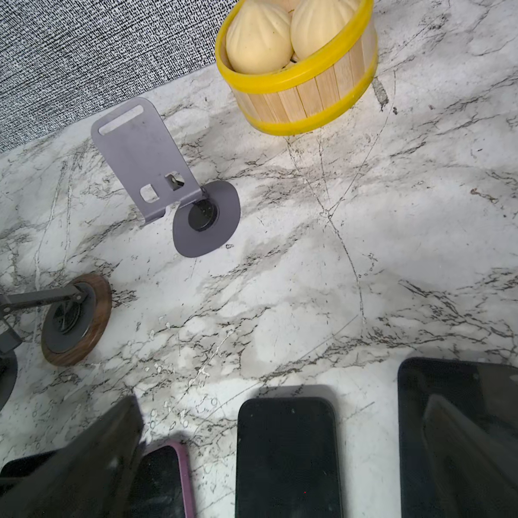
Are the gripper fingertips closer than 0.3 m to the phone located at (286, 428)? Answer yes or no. Yes.
